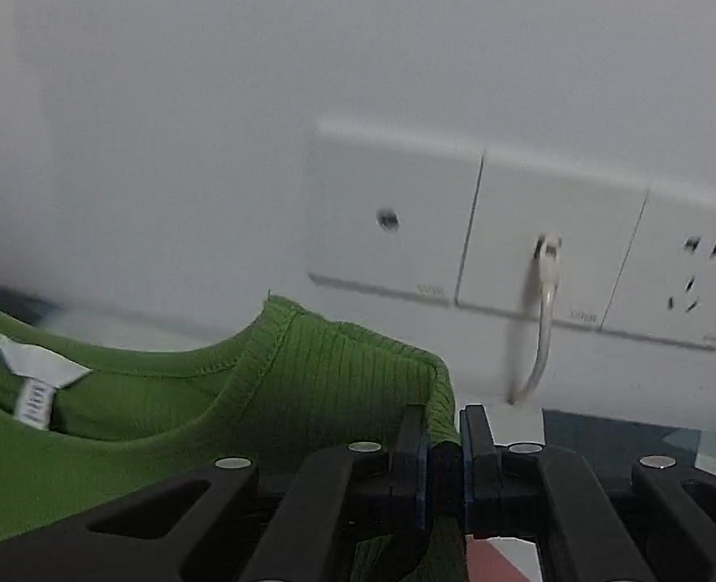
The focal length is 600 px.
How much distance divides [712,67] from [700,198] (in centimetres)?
6.5

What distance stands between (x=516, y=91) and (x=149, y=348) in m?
0.26

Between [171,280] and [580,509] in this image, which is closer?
[580,509]

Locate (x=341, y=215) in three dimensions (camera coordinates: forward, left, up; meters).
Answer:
(0.301, 0.008, 0.037)

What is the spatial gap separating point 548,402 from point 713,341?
0.10 metres

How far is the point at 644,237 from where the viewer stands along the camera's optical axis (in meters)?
0.27

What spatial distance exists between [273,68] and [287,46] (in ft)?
0.04

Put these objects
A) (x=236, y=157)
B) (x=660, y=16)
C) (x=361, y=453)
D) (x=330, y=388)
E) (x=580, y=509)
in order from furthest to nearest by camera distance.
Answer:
(x=236, y=157), (x=660, y=16), (x=330, y=388), (x=361, y=453), (x=580, y=509)

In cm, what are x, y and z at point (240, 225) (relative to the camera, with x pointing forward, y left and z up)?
(32.1, 6.3, 3.5)

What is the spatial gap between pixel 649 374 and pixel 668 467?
27.0 cm

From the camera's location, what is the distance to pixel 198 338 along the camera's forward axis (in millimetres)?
376

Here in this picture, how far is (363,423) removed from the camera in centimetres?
14.8

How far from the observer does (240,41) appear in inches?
10.31

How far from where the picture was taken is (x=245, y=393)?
0.513 feet

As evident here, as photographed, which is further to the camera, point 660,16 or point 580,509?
point 660,16

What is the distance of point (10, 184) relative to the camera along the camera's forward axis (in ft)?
1.13

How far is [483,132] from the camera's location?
0.859ft

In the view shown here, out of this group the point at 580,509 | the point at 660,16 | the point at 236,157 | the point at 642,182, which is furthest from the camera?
the point at 236,157

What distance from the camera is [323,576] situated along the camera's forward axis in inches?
2.49

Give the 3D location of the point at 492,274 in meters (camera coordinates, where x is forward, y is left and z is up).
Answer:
(0.301, -0.068, 0.008)

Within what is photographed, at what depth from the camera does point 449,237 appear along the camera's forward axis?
29.5 centimetres

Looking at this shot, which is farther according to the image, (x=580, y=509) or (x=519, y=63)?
(x=519, y=63)

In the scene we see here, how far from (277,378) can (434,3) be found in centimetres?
17.2
